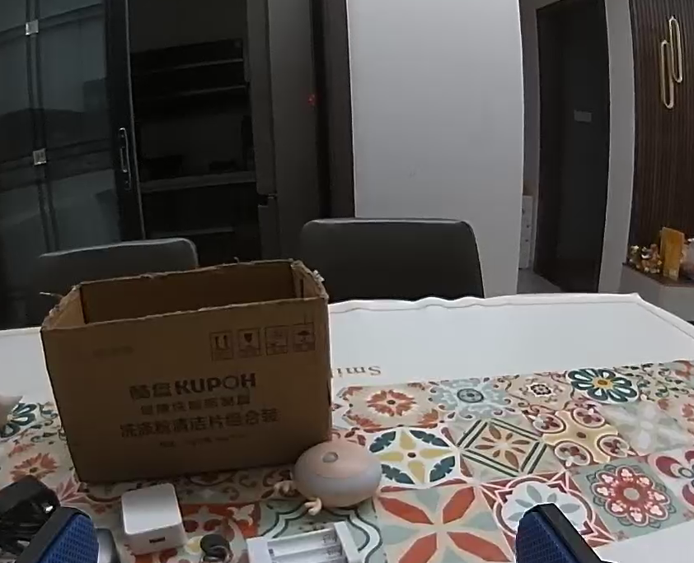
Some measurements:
cardboard box (x, y) ... (190, 374)
patterned runner visible ... Yes
pixel of the white square adapter ... (151, 518)
camera depth of the white battery charger located at (307, 560) (centimetres) ... 31
distance between the spot at (522, 389) and the spot at (420, 415) (centimetres) ... 14
camera depth of the spot at (6, 244) (centimetres) ... 161
